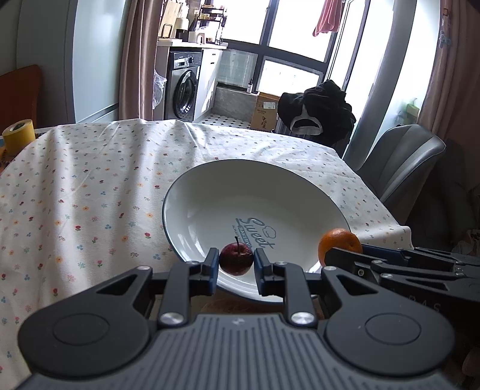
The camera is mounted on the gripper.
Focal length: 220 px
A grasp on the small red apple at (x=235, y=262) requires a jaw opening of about 2.2 cm.
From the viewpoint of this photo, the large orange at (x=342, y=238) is 17.0 cm away.
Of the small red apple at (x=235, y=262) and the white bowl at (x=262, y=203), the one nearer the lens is the small red apple.
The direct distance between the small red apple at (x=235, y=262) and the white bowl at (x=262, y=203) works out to 16.1 cm.
